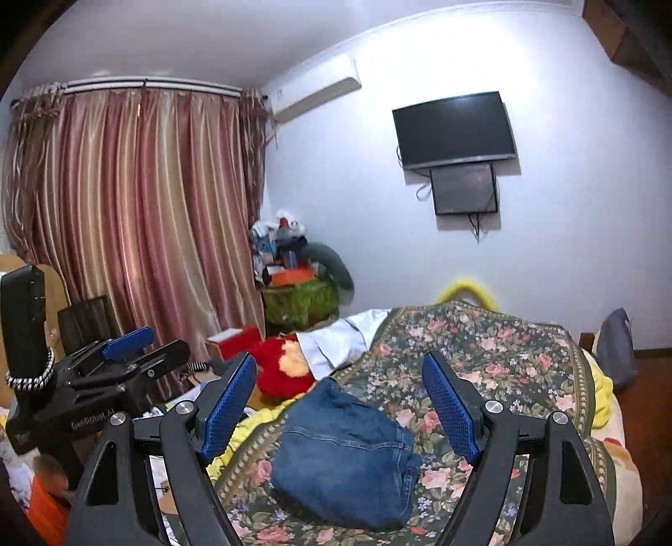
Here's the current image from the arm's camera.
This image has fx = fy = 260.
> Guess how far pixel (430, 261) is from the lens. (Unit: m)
About 1.66 m.
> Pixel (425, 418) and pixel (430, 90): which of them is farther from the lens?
Pixel (430, 90).
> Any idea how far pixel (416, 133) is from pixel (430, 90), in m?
About 0.36 m.
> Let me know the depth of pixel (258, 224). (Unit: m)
About 2.14 m.
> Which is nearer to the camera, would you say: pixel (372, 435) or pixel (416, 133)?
Pixel (372, 435).
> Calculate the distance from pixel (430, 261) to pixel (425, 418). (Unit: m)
About 1.32 m.
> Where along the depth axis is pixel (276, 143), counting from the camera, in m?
About 2.16 m.
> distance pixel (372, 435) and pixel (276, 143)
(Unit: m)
About 2.47 m.
